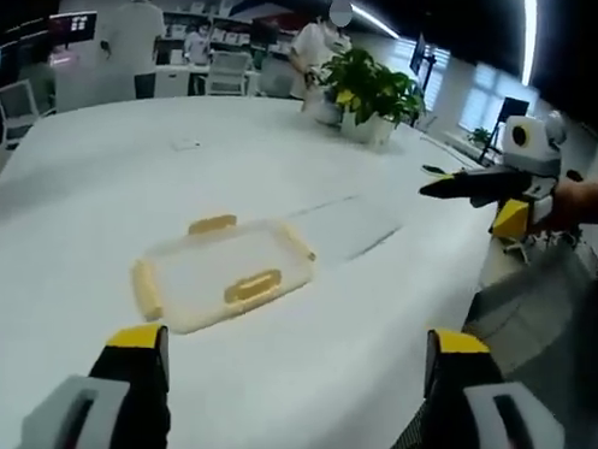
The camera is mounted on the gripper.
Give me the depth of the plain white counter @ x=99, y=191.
0.307 meters

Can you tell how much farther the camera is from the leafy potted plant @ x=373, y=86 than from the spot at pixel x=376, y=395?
0.532 meters

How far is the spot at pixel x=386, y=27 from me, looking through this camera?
4.184 meters

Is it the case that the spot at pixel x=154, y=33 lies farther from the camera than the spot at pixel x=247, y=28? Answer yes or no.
no

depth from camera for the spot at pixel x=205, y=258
0.270 meters

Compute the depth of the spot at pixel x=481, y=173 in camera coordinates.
0.236 meters

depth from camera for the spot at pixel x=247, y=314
0.229 meters

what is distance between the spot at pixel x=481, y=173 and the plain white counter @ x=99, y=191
0.533 meters

